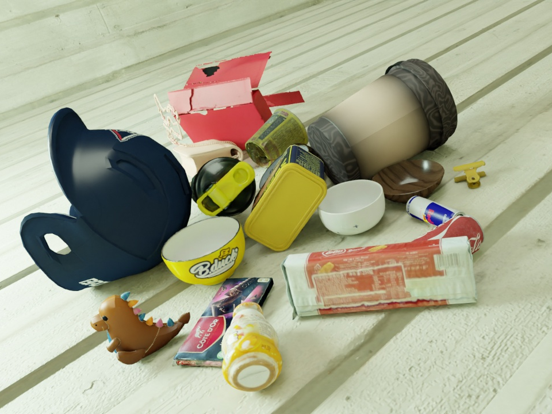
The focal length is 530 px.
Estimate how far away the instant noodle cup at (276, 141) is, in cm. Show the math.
Opposite edges: (246, 152), (302, 122)
Real size ≈ 13.3 cm
Size in the image = sqrt((302 - 246)^2 + (152 - 122)^2) = 64 px
Depth = focal length * real size / size in the image = 530 * 13.3 / 64 = 110.1 cm
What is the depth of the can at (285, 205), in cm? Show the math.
Opposite edges: (314, 154), (258, 242)
Real size ≈ 16.1 cm
Size in the image = sqrt((314 - 258)^2 + (242 - 154)^2) = 104 px
Depth = focal length * real size / size in the image = 530 * 16.1 / 104 = 82.0 cm
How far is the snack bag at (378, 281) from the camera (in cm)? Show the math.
Opposite edges: (286, 290), (473, 270)
Real size ≈ 22.3 cm
Size in the image = sqrt((473 - 286)^2 + (290 - 270)^2) = 188 px
Depth = focal length * real size / size in the image = 530 * 22.3 / 188 = 62.9 cm
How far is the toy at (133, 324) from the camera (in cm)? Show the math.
Opposite edges: (119, 361), (190, 312)
Real size ≈ 10.5 cm
Size in the image = sqrt((190 - 119)^2 + (361 - 312)^2) = 86 px
Depth = focal length * real size / size in the image = 530 * 10.5 / 86 = 64.7 cm
